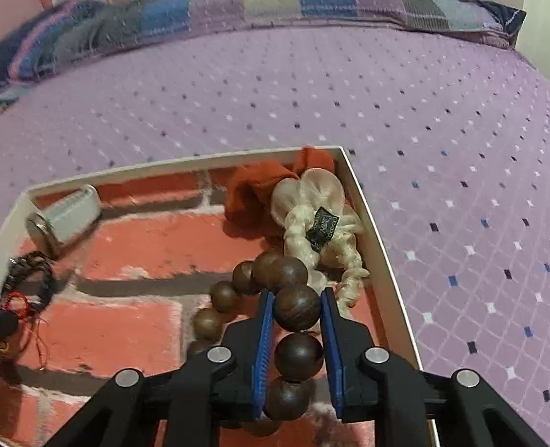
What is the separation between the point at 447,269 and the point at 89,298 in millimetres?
269

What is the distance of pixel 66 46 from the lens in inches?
28.97

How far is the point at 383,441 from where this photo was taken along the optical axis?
46mm

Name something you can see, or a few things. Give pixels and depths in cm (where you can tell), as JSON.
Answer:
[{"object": "white strap", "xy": [66, 219], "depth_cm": 21.0}, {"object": "cream scrunchie", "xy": [317, 216], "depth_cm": 18.0}, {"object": "white-rimmed tray", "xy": [383, 256], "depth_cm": 16.7}, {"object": "brown wooden bead bracelet", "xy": [293, 308]}, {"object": "rust scrunchie", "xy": [264, 188], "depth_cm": 18.4}]

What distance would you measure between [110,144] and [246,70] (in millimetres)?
262

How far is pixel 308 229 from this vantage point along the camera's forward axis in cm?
17.5

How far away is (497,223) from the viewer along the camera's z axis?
21.4cm

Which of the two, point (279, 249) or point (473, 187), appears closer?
point (279, 249)

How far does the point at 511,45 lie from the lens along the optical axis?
0.687 meters

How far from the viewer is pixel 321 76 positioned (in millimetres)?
430

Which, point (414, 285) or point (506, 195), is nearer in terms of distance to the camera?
point (414, 285)

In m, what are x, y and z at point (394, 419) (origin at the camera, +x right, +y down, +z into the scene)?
(0.024, 0.041, 0.050)

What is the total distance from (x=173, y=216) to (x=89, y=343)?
125mm

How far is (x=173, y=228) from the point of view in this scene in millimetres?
236

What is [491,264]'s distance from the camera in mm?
189

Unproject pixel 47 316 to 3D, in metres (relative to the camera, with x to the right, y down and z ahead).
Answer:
(-0.182, 0.073, 0.180)

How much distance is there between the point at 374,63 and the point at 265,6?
45.7cm

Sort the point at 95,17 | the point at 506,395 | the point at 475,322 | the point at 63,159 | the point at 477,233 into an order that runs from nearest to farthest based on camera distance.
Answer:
the point at 506,395
the point at 475,322
the point at 477,233
the point at 63,159
the point at 95,17
